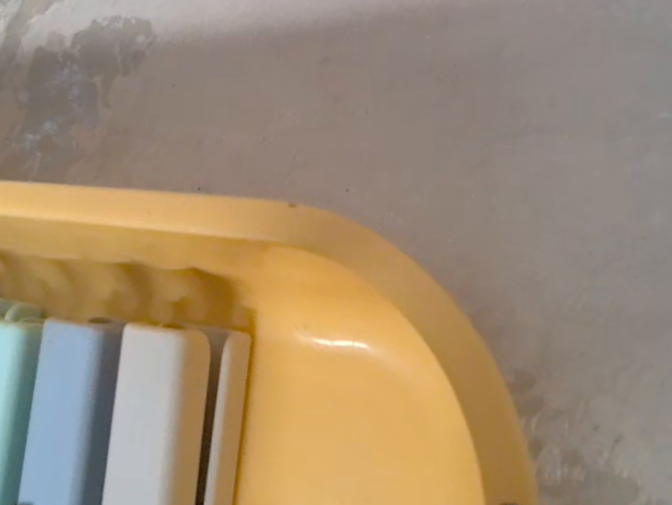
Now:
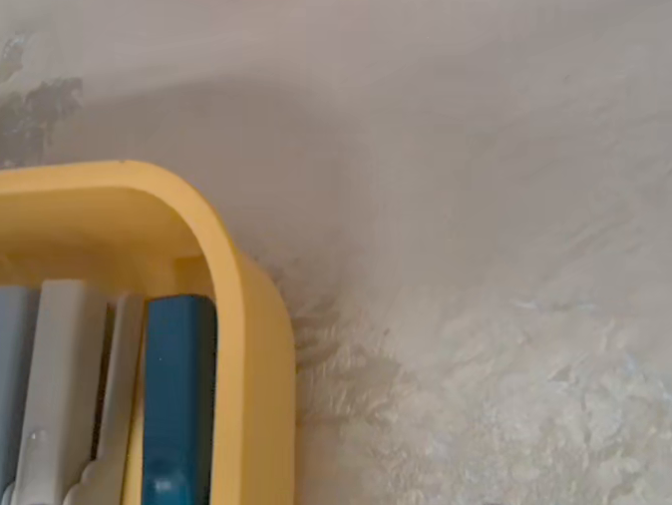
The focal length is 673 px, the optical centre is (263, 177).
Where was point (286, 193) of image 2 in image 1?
[459, 217]
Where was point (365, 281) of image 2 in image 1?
[583, 361]
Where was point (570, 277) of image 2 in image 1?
out of view
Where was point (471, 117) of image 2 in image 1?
out of view
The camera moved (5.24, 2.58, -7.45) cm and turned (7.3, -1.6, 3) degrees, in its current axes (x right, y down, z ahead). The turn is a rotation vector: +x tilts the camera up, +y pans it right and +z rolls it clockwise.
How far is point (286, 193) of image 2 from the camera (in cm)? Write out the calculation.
In image 1: (459, 217)
Lens distortion: small
Without the rotation = (459, 217) rotated by (-7.3, 1.6, -3) degrees = (487, 294)
Shift in x = 487 - 286 = 201 px
Pixels from centre = 487 - 263 = 224 px
Depth = (focal length · move right - pixels from centre · move ahead) / shift = (673 · 5.24 - 224 · (-7.45)) / 201 = (3526.52 - (-1668.8)) / 201 = 5195.32 / 201 = 25.8 cm
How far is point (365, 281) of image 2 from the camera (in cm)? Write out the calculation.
In image 1: (583, 361)
Lens distortion: small, but non-square pixels can throw off triangulation
Estimated depth ≈ 23.4 cm
